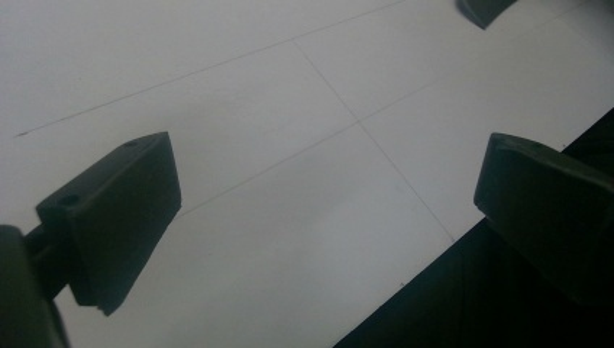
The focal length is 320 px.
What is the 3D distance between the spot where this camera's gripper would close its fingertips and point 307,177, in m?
0.102

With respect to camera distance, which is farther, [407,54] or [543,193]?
[407,54]

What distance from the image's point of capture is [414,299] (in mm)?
190

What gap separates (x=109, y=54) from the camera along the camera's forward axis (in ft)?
0.723

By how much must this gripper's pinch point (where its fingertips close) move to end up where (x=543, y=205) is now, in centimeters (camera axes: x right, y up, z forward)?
(4.6, -1.1, -4.0)

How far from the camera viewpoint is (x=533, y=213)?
7.0 cm

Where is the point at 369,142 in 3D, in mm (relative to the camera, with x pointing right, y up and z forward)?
(46, 23, 232)

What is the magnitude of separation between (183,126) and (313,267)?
0.406 ft

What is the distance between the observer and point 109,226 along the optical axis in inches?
2.53

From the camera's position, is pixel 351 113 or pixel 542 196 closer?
pixel 542 196

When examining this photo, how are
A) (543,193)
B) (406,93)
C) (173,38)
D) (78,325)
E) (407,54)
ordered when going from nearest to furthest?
(543,193), (78,325), (173,38), (406,93), (407,54)

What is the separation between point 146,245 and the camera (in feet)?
0.254

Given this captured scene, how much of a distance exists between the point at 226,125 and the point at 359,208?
106 mm

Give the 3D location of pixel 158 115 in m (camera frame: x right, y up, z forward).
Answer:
(-0.098, 0.039, 0.208)

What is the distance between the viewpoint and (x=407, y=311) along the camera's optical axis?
0.186 meters

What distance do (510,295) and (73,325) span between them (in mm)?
248

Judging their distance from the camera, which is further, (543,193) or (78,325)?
(78,325)

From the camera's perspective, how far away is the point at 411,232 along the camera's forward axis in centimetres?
20.7

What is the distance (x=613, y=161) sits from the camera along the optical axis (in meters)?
0.258

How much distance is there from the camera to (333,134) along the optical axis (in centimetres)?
22.9

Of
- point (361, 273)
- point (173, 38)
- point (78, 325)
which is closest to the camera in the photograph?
point (78, 325)

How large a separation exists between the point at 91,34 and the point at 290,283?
224 millimetres

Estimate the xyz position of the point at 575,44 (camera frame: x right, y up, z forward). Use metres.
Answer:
(0.288, 0.139, 0.335)

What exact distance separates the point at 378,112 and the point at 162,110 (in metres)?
0.157

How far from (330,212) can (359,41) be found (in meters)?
0.162

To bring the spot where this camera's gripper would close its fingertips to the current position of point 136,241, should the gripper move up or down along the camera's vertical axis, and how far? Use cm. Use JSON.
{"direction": "down", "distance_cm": 2.0}

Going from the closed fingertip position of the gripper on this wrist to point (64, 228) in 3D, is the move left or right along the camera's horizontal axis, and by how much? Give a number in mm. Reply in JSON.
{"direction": "left", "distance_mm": 48}
